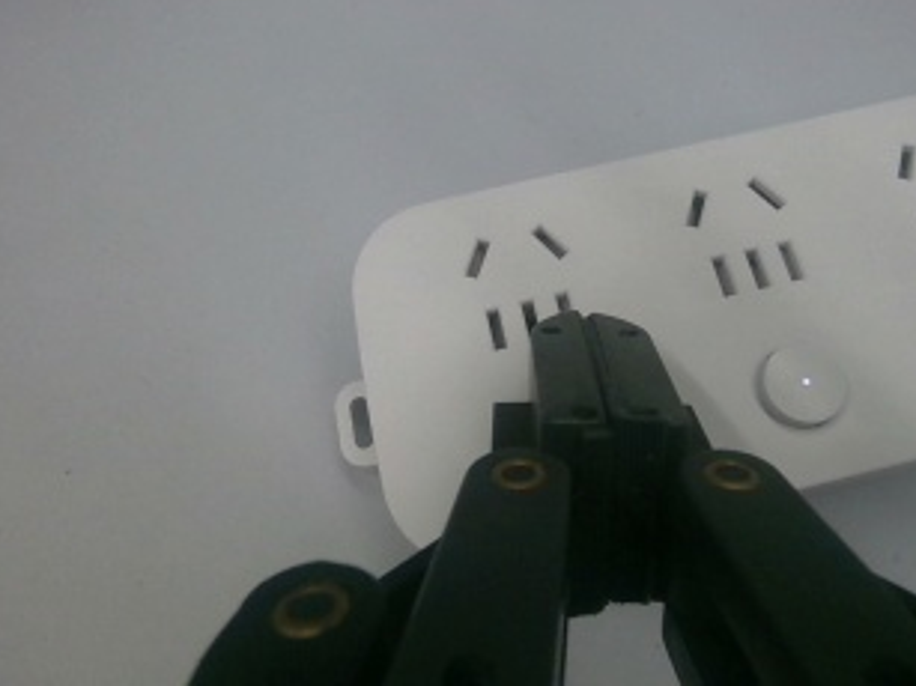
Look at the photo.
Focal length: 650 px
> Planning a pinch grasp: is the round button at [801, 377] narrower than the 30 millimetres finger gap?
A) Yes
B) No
A
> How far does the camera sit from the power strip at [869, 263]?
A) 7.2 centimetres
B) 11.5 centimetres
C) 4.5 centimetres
B
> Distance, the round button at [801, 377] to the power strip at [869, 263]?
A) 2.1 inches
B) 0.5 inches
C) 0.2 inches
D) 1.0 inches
D
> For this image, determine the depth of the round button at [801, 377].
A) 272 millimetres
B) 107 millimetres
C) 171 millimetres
B
